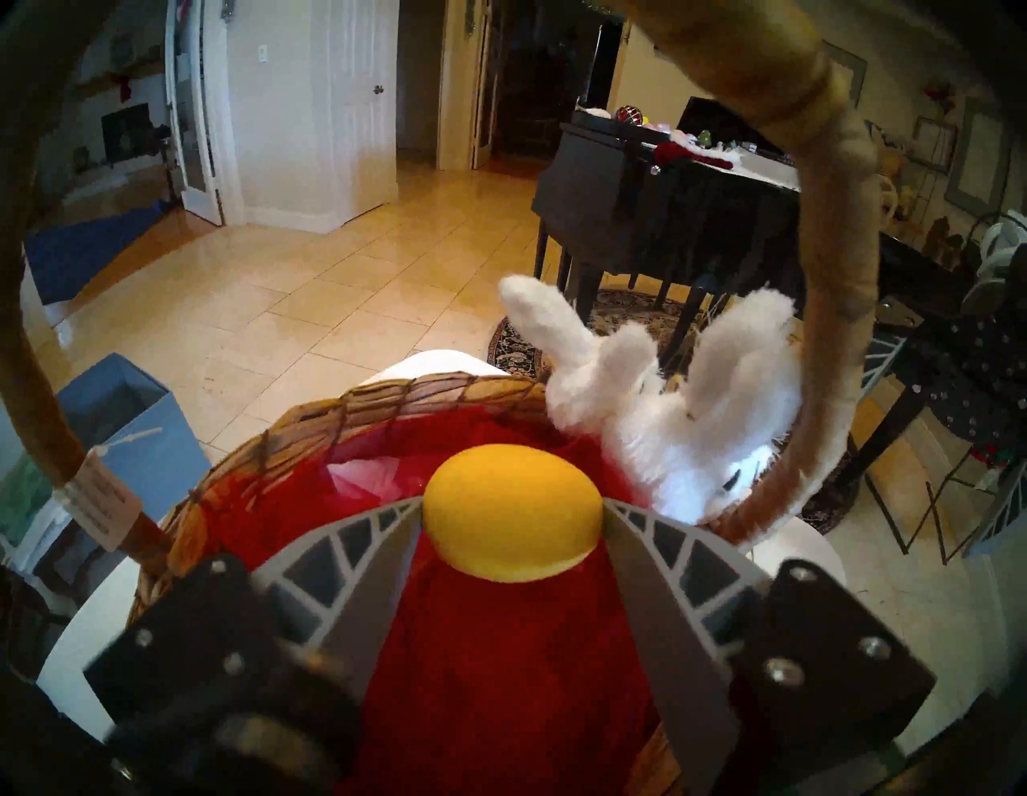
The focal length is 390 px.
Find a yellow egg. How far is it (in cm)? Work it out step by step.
Position in the image: (511, 515)
Edge pixels: (423, 510), (601, 517)
Apparent size = √((601 - 423)² + (517 - 510)²) = 178 px
True size ≈ 5.1 cm
Distance = focal length · true size / apparent size = 390 · 5.1 / 178 = 11.2 cm
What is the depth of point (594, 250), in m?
1.15
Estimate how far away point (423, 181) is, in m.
3.86
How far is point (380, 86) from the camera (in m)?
2.64
